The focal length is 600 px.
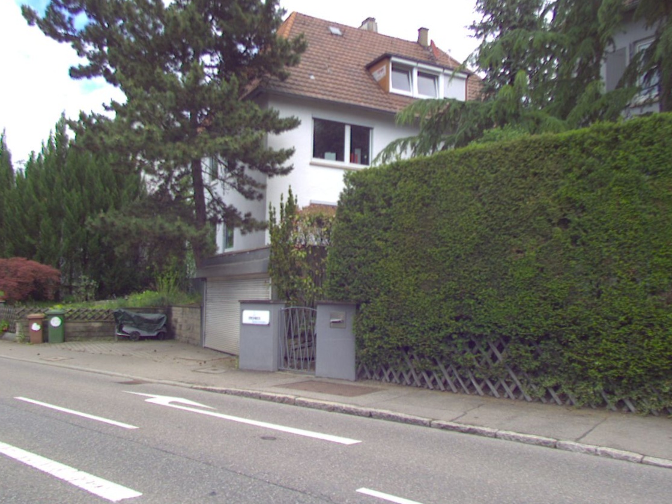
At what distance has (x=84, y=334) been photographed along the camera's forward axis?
63.4ft

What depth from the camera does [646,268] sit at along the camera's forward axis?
7.37 metres

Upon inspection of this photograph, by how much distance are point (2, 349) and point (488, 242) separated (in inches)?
605

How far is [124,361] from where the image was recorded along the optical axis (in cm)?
1402

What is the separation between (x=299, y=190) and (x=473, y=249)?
429 inches

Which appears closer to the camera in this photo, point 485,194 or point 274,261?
point 485,194

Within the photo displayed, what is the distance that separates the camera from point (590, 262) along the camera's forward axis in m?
7.77

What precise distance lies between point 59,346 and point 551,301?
15.4 meters

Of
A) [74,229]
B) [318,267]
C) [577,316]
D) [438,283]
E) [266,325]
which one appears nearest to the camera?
[577,316]

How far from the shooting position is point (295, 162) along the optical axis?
19.0 m

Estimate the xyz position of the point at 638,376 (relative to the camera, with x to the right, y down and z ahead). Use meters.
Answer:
(3.64, 1.47, 7.43)

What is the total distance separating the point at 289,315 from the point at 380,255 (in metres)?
3.29

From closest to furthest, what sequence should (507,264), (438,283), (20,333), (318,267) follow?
1. (507,264)
2. (438,283)
3. (318,267)
4. (20,333)

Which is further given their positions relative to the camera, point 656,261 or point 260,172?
point 260,172

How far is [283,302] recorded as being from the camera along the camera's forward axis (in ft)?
38.9

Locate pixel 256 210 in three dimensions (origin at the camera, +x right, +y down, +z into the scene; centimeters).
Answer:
(-252, -127, 1893)

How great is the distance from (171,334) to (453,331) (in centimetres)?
1348

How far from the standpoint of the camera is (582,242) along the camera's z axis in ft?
26.9

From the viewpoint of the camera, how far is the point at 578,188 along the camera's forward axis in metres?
7.99

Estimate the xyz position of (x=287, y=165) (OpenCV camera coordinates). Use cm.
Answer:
(-153, -263, 1883)

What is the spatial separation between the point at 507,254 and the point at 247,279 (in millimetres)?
7389

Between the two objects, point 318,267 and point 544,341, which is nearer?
point 544,341

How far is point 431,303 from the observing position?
9.13 m
